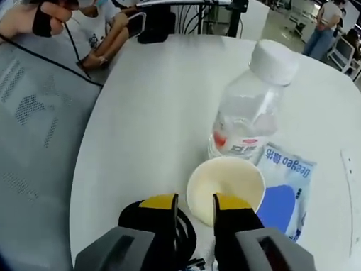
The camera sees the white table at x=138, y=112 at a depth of 26.8 centimetres.
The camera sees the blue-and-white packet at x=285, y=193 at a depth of 17.3 centimetres.
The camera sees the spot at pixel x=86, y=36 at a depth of 43.6 centimetres.
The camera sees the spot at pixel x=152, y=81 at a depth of 30.9 centimetres.
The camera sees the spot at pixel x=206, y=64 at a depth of 33.6 centimetres.
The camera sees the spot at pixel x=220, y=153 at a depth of 15.4 centimetres.
